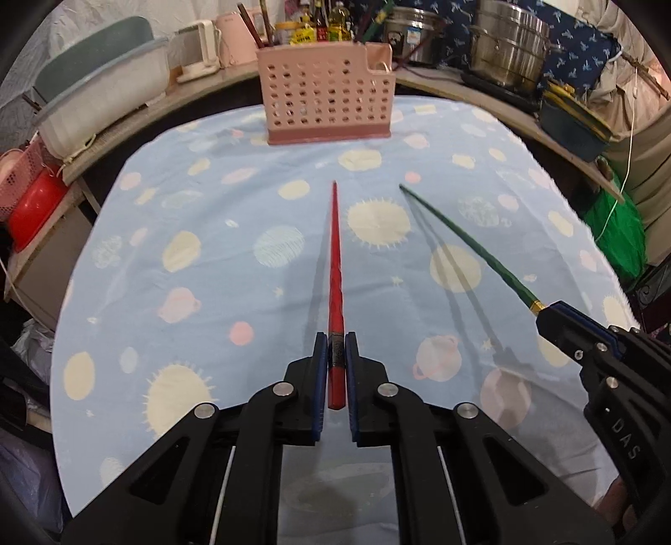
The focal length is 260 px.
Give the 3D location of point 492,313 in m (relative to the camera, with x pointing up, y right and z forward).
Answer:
(-0.034, 0.130, 0.185)

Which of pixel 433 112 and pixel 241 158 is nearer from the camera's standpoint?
pixel 241 158

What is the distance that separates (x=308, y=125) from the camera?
12.47 inches

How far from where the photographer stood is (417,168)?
29.4 cm

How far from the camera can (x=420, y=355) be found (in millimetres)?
170

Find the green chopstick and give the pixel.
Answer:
(483,253)

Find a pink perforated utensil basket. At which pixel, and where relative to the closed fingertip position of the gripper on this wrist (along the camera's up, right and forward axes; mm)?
(325, 101), offset (262, -14, 158)

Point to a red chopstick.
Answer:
(335, 267)

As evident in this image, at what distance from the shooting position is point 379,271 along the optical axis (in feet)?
0.694

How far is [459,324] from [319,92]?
1.035ft

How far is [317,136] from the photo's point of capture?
0.332 metres

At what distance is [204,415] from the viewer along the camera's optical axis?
63 millimetres

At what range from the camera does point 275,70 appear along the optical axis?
245mm

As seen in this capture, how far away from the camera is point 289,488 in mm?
117

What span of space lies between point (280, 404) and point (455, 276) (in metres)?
0.186

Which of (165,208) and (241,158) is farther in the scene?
(241,158)

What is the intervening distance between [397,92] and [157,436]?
88.4 centimetres

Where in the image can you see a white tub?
[105,96]

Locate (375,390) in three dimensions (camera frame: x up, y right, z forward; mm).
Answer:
(-39, 13, 78)

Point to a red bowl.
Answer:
(35, 209)

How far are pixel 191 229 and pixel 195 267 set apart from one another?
5.5cm

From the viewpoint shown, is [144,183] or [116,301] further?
[144,183]
